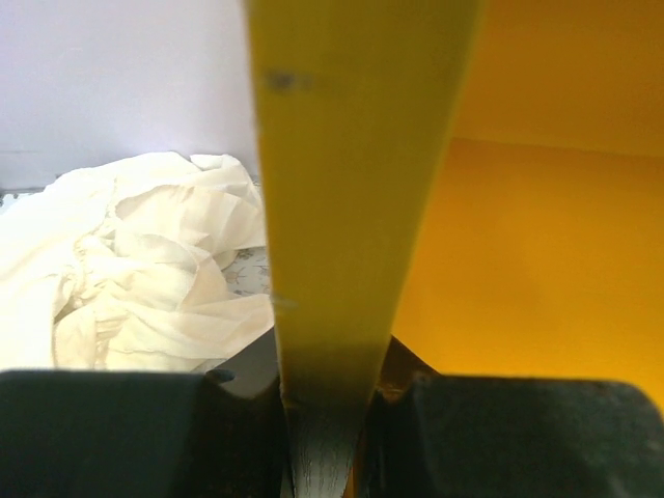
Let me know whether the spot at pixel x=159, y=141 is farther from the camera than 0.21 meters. yes
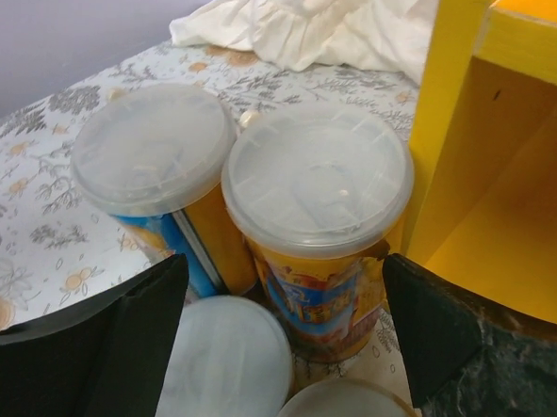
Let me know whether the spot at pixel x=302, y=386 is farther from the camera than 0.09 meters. yes
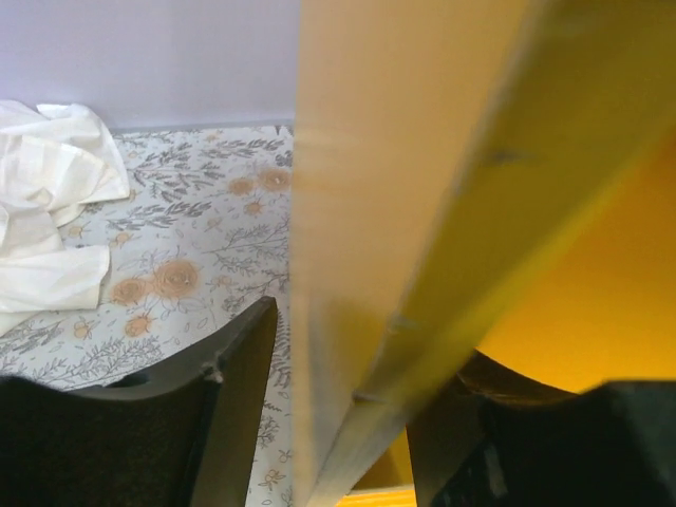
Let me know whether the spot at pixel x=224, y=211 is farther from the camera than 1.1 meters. no
